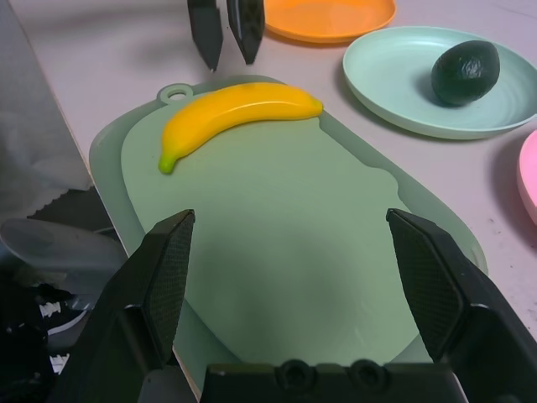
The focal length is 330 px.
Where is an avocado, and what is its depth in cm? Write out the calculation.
Pixel: (465, 73)
Opposite edges: (455, 46), (477, 99)
Size in the image = sqrt((477 - 455)^2 + (99 - 46)^2) = 57 px
Real size: about 5.3 cm
Distance = focal length * real size / size in the image = 330 * 5.3 / 57 = 30.7 cm
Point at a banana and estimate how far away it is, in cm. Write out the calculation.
Pixel: (233, 105)
Opposite edges: (161, 144), (301, 89)
Size in the image = sqrt((301 - 161)^2 + (144 - 89)^2) = 150 px
Real size: about 14.3 cm
Distance = focal length * real size / size in the image = 330 * 14.3 / 150 = 31.5 cm
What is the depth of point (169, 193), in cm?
27.3
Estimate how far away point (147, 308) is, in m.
0.079
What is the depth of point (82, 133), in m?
0.325
